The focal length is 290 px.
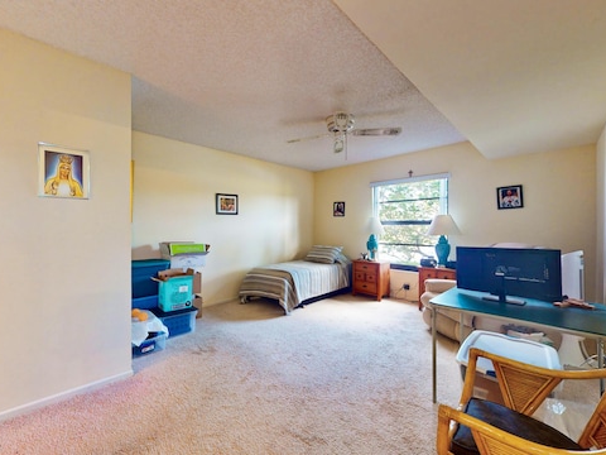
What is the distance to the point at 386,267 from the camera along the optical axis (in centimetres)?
514

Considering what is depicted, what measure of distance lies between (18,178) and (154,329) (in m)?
1.65

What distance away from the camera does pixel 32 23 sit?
1.51 m

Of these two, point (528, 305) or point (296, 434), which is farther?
point (528, 305)

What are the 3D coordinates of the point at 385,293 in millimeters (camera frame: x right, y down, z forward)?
(1354, 1137, 5187)

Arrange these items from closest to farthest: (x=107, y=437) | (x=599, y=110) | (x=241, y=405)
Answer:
(x=107, y=437), (x=241, y=405), (x=599, y=110)

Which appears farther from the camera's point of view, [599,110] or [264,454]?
[599,110]

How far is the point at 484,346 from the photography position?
6.46 ft

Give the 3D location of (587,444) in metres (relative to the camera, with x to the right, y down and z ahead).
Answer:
(1.00, 0.78, 1.18)

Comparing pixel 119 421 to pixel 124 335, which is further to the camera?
pixel 124 335

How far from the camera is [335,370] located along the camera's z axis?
250cm

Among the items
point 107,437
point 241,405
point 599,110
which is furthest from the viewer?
point 599,110

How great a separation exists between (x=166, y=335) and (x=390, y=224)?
4041 millimetres

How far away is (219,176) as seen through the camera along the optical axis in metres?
4.45

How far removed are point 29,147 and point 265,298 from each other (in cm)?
372

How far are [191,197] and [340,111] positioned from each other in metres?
2.41

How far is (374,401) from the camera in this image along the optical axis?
2.10 meters

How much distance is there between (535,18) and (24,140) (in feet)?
9.52

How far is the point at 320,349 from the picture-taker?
2.90 meters

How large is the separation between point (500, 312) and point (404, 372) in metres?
0.96

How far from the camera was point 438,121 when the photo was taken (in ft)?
11.5

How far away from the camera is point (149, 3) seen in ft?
4.71

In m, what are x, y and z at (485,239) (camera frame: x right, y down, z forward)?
(2.52, 0.17, 4.47)
